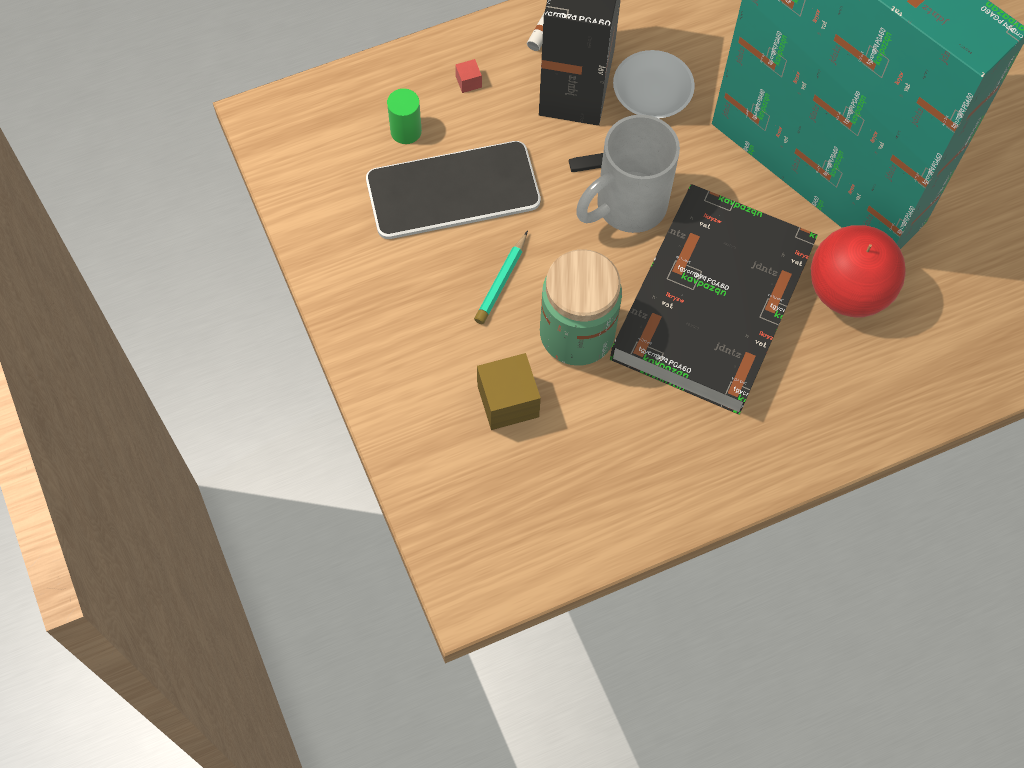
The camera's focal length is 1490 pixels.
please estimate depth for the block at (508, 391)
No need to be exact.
4 feet
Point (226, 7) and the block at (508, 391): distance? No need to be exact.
5 feet
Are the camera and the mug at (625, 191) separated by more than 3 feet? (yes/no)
Yes
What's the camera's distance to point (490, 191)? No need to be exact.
5 feet
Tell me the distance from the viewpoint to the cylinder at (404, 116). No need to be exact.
5 feet
